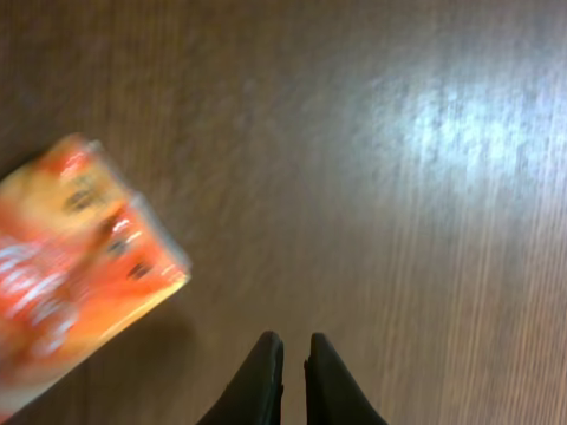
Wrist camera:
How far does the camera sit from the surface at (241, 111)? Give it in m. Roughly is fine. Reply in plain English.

The range from the camera to the surface at (241, 111) is 0.14 meters.

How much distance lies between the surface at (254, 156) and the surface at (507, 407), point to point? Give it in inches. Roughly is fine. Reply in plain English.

The distance of the surface at (254, 156) from the surface at (507, 407) is about 6 inches.

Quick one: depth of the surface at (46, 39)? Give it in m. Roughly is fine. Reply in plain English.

The surface at (46, 39) has a depth from the camera of 0.12 meters.

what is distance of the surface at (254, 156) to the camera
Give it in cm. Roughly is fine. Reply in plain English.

The surface at (254, 156) appears at a camera distance of 14 centimeters.

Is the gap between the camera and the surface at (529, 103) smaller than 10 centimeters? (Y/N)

N

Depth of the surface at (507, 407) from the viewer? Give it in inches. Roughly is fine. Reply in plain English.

The depth of the surface at (507, 407) is 7 inches.

